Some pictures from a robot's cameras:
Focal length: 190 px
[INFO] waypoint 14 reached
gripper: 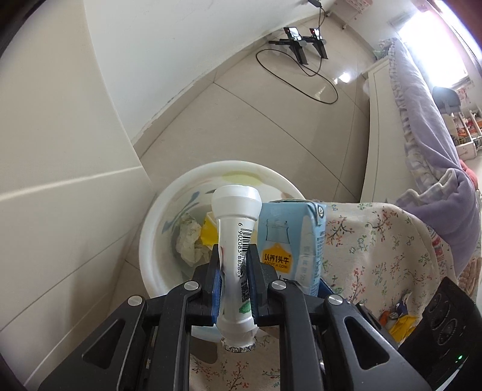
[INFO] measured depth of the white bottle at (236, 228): 10.7cm
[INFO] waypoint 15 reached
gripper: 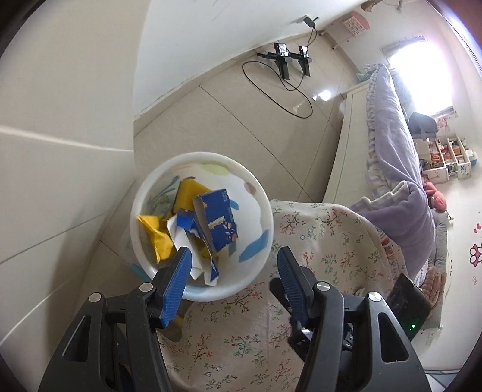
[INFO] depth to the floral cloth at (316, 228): 30.2cm
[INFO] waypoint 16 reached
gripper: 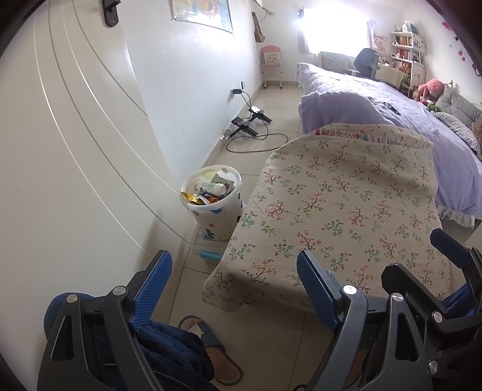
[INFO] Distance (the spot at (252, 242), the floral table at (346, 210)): 24.8cm
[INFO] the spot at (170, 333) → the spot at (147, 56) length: 89.0cm
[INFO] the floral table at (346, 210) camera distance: 39.6cm
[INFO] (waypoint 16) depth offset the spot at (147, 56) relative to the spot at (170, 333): 15.2cm
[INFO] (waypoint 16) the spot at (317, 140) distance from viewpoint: 50.3cm
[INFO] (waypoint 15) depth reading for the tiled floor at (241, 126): 65.8cm
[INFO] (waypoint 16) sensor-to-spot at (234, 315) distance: 54.9cm
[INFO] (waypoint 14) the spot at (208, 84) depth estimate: 51.2cm
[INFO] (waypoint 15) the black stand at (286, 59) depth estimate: 73.4cm
